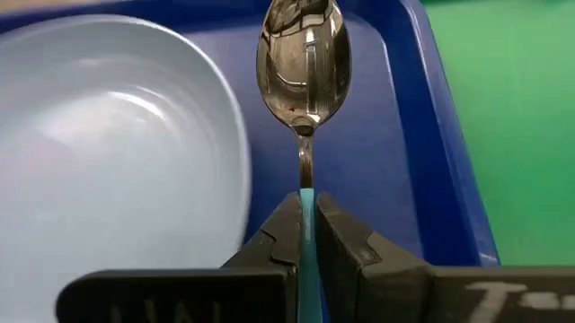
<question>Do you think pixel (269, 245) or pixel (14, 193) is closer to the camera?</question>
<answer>Pixel (269, 245).</answer>
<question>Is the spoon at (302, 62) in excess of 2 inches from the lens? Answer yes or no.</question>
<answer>Yes.</answer>
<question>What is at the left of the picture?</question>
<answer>A pale, round dish</answer>
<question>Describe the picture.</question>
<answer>A black gripper holds a metal spoon by its teal handle above a blue tray with a pale dish, next to a green surface.</answer>
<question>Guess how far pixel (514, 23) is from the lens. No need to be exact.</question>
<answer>Around 7 inches.</answer>
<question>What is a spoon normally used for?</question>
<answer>It is used for eating, stirring or scooping food.</answer>
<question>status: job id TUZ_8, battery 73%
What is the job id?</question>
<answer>The job id is TUZ_8.</answer>
